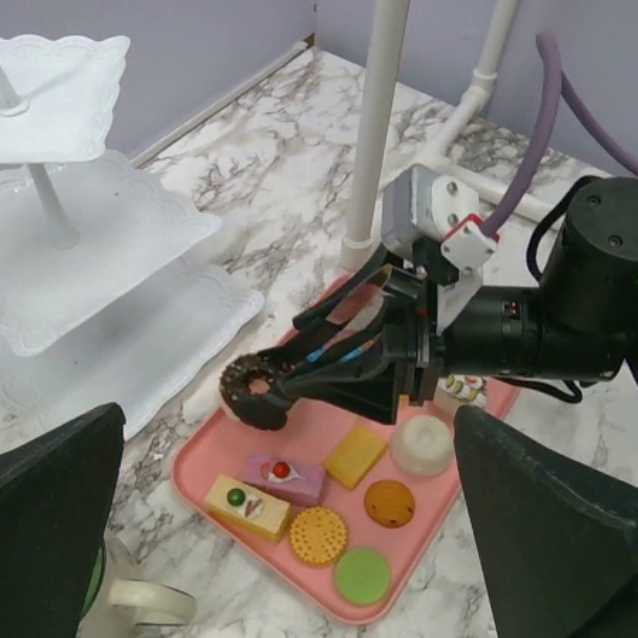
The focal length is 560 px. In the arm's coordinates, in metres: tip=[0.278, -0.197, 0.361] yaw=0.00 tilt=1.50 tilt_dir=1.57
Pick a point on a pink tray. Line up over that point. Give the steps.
Pink tray: at (220, 446)
Spot straight below the gripper: (299, 633)
Offset right in the picture ≈ -0.073 m
Offset up in the picture ≈ 0.152 m
Picture right, in the arm's axes = (cos(yaw), sin(yaw)) = (cos(0.00), sin(0.00)) = (1.000, 0.000)
Picture up, in the arm's axes = (-sin(yaw), cos(yaw)) = (0.000, 1.000)
Move = offset right × picture right + offset up × picture up = -0.073 × (1.000, 0.000) + 0.152 × (0.000, 1.000) = (-0.073, 0.152) m
New position = tip + move = (0.278, -0.197) + (-0.073, 0.152) = (0.205, -0.045) m
Length of the move = √((-0.073)² + 0.152²) = 0.169 m
Lined up already (within 0.02 m)? 0.169 ≥ 0.02, so no
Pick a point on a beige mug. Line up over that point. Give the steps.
Beige mug: at (120, 603)
Spot straight below the gripper: (299, 633)
Offset right in the picture ≈ -0.113 m
Offset up in the picture ≈ 0.002 m
Picture right, in the arm's axes = (cos(yaw), sin(yaw)) = (cos(0.00), sin(0.00)) = (1.000, 0.000)
Picture up, in the arm's axes = (-sin(yaw), cos(yaw)) = (0.000, 1.000)
Move = offset right × picture right + offset up × picture up = -0.113 × (1.000, 0.000) + 0.002 × (0.000, 1.000) = (-0.113, 0.002) m
New position = tip + move = (0.278, -0.197) + (-0.113, 0.002) = (0.165, -0.195) m
Length of the move = √((-0.113)² + 0.002²) = 0.113 m
Lined up already (within 0.02 m)? 0.113 ≥ 0.02, so no
